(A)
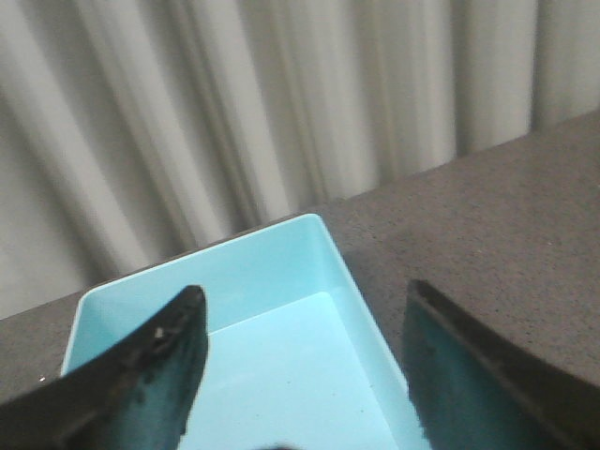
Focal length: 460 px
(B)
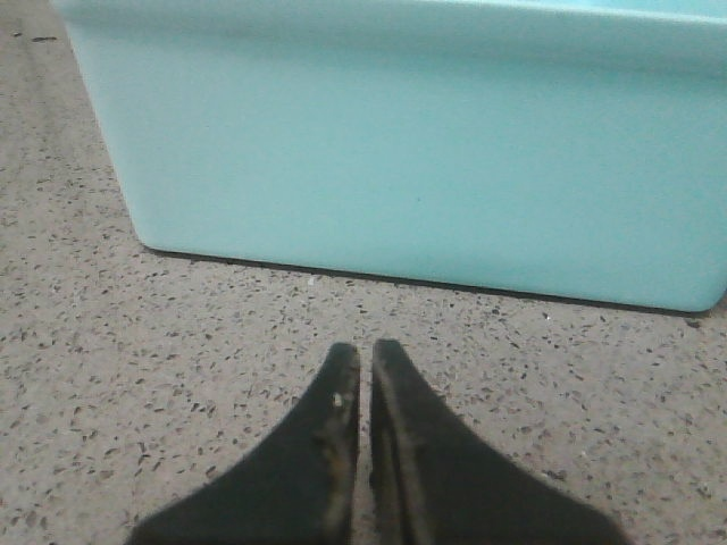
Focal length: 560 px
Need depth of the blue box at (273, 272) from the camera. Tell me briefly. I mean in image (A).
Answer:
Looks like 484 mm.
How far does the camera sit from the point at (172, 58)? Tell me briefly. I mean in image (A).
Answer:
About 554 mm.
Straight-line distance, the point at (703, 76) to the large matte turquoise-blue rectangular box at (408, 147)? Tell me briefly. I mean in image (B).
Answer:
82 mm
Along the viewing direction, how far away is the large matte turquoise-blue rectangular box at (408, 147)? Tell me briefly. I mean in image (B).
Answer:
176 mm, roughly.
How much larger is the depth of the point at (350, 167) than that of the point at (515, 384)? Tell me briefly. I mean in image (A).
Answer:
Just about 594 mm.
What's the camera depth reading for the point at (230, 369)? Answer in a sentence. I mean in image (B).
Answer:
The camera is 181 mm from the point at (230, 369).
